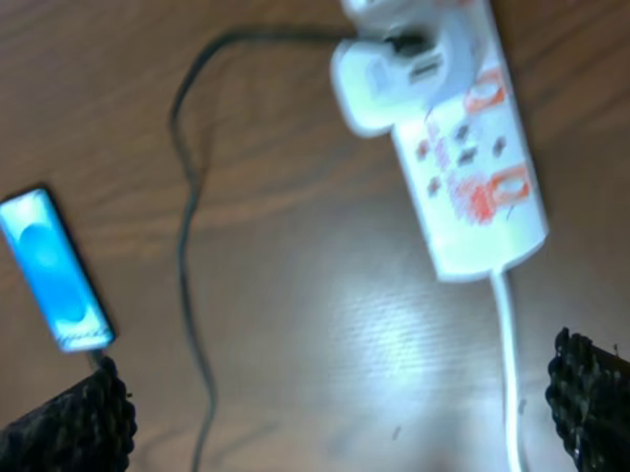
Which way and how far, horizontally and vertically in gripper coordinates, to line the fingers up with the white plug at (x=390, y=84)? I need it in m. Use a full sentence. To line the gripper up with the white plug at (x=390, y=84) in its own frame, it should move 0.031m right and 0.052m up.
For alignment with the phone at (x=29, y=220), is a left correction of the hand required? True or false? True
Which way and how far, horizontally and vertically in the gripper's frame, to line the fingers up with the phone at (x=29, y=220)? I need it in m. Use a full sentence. The in-plane displacement from the gripper axis to the phone at (x=29, y=220) amounts to 0.274m left and 0.080m down.
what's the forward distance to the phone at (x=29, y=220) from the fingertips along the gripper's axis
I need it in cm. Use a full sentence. In the gripper's forward direction, the gap from the tips to the phone at (x=29, y=220) measures 28.6cm.
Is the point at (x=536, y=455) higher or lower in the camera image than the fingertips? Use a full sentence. The point at (x=536, y=455) is lower in the camera image.
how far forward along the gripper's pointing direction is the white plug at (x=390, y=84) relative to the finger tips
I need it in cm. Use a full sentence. Along the gripper's pointing direction, the white plug at (x=390, y=84) lies ahead of the fingertips by 14.7cm.
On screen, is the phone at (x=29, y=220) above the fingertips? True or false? True.
